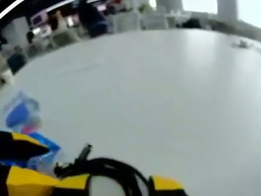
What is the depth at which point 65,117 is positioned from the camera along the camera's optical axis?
24.0cm

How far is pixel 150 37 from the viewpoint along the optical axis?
674mm

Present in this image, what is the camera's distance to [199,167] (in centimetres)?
13.4

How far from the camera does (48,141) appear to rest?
0.186 metres

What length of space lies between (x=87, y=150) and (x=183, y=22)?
2.624 m

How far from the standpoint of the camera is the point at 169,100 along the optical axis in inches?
9.52

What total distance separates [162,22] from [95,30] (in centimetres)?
147.6

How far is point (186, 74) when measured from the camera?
0.313 meters

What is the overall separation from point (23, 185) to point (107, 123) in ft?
0.542

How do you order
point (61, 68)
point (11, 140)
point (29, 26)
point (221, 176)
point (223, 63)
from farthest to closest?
point (29, 26) → point (61, 68) → point (223, 63) → point (221, 176) → point (11, 140)

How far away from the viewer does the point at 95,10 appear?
2087 mm

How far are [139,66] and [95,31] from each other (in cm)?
236.6

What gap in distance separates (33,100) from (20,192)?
1.077 ft

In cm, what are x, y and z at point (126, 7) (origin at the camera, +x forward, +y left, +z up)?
(439.3, 6.5, 347.9)

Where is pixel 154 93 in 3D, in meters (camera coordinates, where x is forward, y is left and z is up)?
(0.264, -0.047, 0.010)

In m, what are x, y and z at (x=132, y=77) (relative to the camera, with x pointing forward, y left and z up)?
(0.326, -0.006, 0.050)

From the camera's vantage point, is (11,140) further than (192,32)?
No

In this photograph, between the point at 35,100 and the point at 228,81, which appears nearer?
the point at 228,81

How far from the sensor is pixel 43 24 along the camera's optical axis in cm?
252.0

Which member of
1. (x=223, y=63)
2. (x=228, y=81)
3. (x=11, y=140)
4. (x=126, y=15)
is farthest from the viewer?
(x=126, y=15)

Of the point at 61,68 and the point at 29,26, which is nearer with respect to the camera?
the point at 61,68

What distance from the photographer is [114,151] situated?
0.169 meters

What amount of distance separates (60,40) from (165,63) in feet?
7.161
